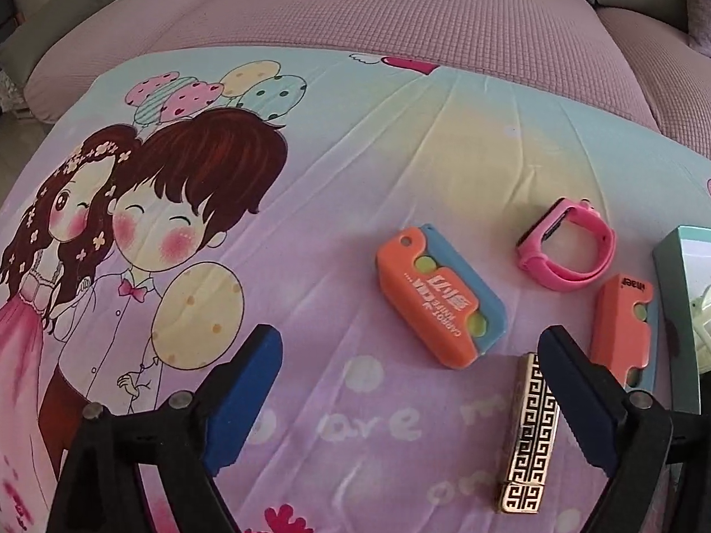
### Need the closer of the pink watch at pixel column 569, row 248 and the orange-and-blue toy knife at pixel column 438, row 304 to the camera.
orange-and-blue toy knife

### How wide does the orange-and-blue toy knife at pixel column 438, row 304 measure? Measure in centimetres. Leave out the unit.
4.1

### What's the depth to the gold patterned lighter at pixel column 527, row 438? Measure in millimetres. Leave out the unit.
129

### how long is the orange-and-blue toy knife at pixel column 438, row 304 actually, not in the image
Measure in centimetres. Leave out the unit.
7.0

